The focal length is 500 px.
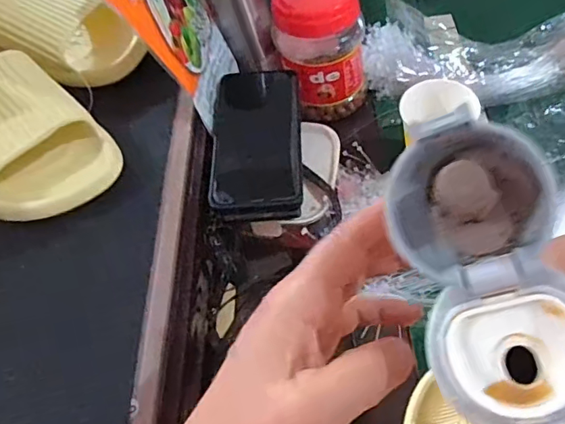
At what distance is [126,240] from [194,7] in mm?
235

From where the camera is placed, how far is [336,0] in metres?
0.476

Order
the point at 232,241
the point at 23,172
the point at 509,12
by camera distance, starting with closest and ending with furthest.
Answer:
1. the point at 23,172
2. the point at 232,241
3. the point at 509,12

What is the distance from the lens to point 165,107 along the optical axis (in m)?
0.461

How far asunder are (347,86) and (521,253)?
0.403m

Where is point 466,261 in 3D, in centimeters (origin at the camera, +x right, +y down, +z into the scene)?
(6.7, 1.8, 17.5)

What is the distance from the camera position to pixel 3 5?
47.7 centimetres

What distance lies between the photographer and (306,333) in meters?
0.204

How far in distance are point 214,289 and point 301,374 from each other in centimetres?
26.1

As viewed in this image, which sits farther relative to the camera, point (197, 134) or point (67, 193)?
point (197, 134)

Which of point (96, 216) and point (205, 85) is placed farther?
point (205, 85)

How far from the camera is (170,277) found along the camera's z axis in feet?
1.219

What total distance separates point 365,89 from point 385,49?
55mm

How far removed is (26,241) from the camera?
1.278ft

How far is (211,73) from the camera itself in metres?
0.497

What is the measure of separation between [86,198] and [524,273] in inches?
13.26

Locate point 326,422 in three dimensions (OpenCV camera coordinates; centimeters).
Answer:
(1.7, 7.9, 18.8)

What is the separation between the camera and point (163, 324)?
13.81 inches

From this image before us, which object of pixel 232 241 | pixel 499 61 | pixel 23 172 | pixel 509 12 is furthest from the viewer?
pixel 509 12

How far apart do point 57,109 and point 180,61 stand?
10.2 centimetres

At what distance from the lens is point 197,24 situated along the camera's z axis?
0.471m

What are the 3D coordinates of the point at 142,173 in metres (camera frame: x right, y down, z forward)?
(-0.111, -0.031, 0.419)
